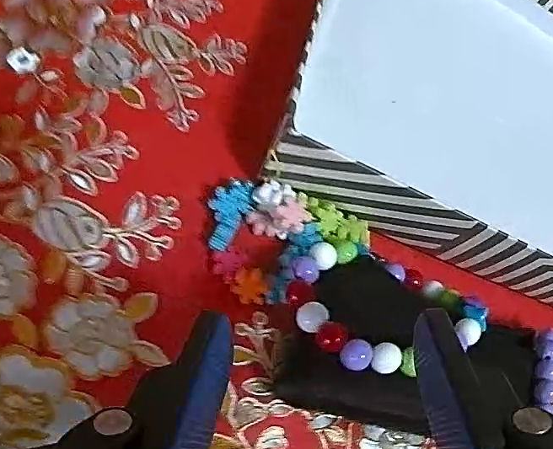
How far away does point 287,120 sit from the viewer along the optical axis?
0.17 meters

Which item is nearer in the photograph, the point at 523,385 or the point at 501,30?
the point at 523,385

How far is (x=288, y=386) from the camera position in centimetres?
15.7

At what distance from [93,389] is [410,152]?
0.550ft

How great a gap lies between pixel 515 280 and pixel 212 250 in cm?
13.1

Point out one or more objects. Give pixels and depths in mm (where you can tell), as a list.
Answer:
- striped tray [410, 215]: 186 mm
- multicoloured bead bracelet [376, 350]

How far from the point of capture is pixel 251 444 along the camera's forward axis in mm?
161

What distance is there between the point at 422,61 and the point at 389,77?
0.100 ft

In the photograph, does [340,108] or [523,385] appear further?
[340,108]

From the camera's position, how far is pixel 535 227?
243mm

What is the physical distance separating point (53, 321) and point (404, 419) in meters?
0.12

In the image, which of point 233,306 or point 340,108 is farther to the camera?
point 340,108

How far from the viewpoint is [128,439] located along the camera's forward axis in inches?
2.97

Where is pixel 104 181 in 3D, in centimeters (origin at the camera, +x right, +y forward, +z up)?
(-6.3, 18.1, 1.5)

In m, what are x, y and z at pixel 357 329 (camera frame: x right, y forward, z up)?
(0.025, 0.162, -0.034)

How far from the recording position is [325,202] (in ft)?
0.63

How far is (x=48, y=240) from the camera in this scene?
166 millimetres

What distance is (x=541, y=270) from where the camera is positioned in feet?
0.64
